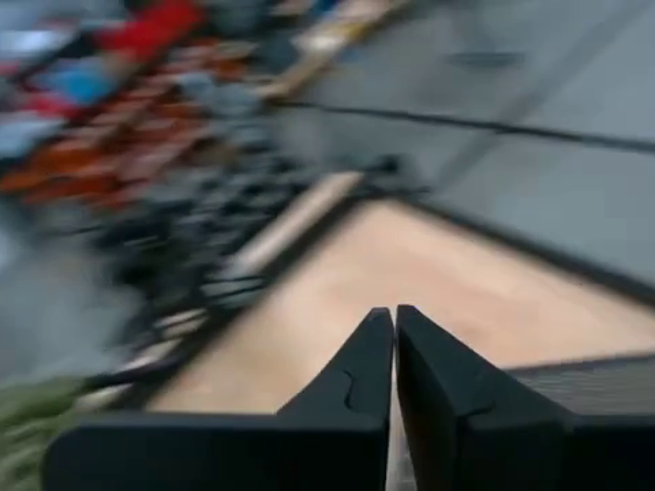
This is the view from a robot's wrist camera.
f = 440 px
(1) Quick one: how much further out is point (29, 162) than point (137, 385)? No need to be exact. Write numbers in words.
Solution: six feet
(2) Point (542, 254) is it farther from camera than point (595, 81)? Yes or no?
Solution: no
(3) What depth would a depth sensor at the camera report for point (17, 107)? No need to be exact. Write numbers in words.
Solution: eight feet
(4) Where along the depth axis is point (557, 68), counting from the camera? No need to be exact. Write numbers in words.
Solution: eight feet
